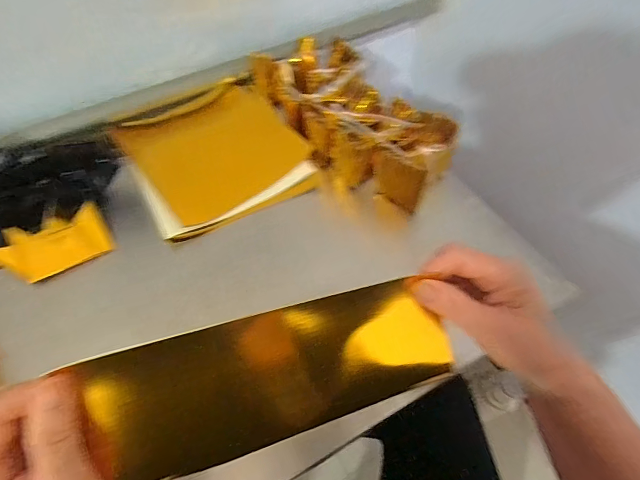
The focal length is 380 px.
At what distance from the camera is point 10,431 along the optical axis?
188 millimetres

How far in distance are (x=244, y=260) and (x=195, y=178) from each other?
284mm

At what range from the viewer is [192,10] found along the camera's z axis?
0.599 meters

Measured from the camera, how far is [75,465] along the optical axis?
7.92 inches

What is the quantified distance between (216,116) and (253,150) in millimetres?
85

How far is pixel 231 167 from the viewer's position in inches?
26.79

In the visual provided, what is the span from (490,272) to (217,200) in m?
0.537

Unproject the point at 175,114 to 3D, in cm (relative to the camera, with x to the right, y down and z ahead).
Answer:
(-24.6, -21.4, 63.8)

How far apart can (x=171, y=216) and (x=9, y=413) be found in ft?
1.037

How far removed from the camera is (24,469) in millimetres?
191

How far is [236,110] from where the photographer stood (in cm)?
66.1

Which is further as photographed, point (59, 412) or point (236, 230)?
point (236, 230)

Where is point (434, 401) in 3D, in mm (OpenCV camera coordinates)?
(172, 243, 573)

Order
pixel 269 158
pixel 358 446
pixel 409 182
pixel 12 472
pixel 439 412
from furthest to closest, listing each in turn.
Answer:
pixel 358 446 > pixel 269 158 > pixel 439 412 > pixel 409 182 > pixel 12 472

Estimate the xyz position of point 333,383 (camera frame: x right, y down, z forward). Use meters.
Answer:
(0.012, 0.138, 0.364)

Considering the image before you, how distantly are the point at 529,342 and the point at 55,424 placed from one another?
0.292 meters

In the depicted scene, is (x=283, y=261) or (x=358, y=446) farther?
(x=358, y=446)

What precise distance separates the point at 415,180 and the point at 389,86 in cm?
51.3

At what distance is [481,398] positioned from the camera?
1.757ft

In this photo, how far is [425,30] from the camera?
29.91 inches

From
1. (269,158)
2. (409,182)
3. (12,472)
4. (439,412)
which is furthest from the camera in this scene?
(269,158)

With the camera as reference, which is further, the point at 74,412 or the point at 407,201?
the point at 407,201

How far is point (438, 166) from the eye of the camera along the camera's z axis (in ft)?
1.643
